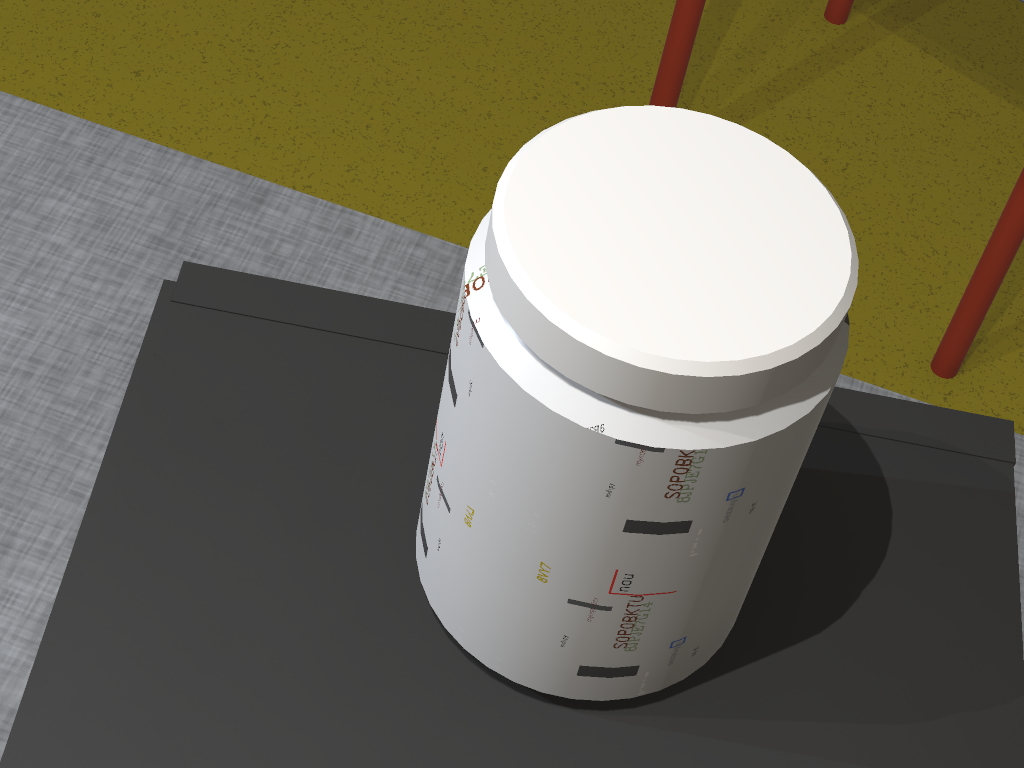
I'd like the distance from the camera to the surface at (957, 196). 83.7in
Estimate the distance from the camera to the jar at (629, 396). 14.5in
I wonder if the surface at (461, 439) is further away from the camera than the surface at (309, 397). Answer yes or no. No
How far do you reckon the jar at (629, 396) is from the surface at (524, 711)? 4.3in
